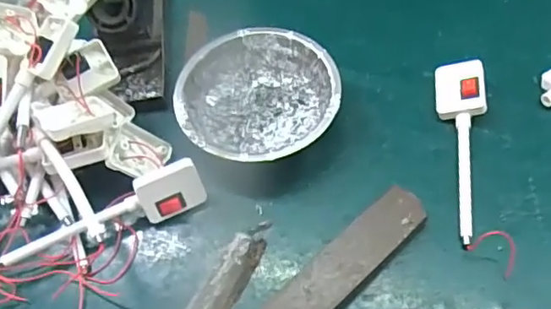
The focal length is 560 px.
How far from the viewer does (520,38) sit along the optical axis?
492 millimetres

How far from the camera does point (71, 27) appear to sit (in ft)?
1.332

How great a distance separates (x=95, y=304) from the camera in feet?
1.311

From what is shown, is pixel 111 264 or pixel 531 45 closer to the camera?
pixel 111 264

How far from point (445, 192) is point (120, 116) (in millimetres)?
263

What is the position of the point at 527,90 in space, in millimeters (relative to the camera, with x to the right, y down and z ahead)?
(208, -53, 463)

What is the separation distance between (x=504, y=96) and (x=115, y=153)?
0.315 meters

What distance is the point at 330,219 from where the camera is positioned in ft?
1.384

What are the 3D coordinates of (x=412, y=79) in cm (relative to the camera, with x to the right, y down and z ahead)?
(11.6, -6.3, 47.4)

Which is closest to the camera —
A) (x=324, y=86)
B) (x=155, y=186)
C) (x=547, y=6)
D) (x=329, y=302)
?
(x=329, y=302)

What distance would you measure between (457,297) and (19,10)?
1.291 feet

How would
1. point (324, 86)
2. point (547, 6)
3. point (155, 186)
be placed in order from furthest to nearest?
point (547, 6), point (324, 86), point (155, 186)

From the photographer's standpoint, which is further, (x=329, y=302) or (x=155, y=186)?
(x=155, y=186)

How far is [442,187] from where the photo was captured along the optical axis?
0.422 meters

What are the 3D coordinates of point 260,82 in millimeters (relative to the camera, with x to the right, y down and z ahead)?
(-13, -62, 483)

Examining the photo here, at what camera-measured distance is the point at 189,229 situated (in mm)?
427

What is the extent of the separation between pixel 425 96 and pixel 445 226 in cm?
11.4

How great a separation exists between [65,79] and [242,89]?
142 mm

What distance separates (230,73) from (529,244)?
0.268 m

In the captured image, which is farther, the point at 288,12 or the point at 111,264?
the point at 288,12

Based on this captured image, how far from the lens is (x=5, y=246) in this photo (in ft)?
1.341

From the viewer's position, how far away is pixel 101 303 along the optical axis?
15.73 inches

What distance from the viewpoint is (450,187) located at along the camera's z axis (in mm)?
420
